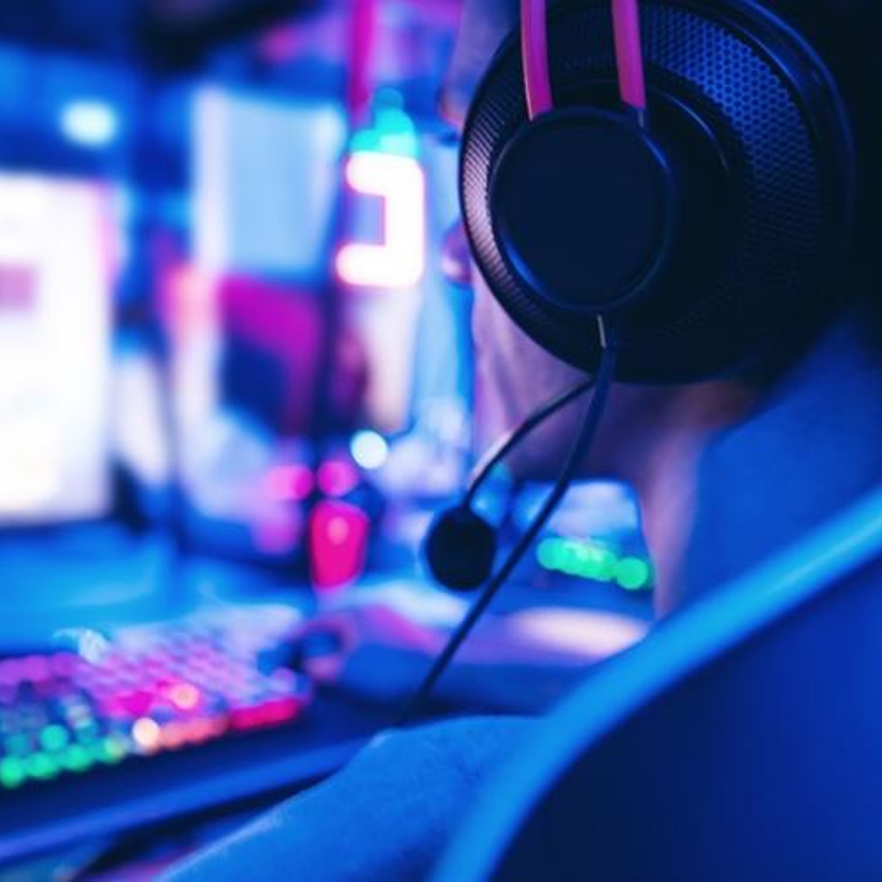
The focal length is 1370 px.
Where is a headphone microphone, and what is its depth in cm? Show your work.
Position in the image: (466, 526)
Edges: (438, 583), (586, 380)
Size in the image = sqrt((586 - 438)^2 + (583 - 380)^2) = 251 px
Real size ≈ 12.4 cm
Depth = focal length * real size / size in the image = 1370 * 12.4 / 251 = 67.7 cm
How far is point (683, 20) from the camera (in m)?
0.484
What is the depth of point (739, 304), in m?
0.490
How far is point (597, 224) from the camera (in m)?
0.482
